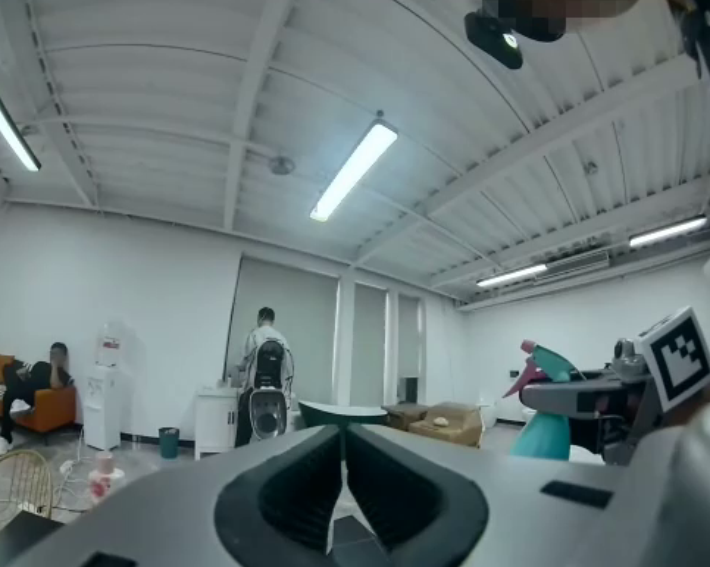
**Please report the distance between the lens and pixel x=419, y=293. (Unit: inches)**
171.3 in

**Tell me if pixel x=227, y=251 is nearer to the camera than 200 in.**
yes

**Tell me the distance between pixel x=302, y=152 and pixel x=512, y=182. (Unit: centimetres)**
200.9 cm

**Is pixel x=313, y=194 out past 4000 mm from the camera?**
no

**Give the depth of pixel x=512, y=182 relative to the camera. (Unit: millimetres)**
1915 mm

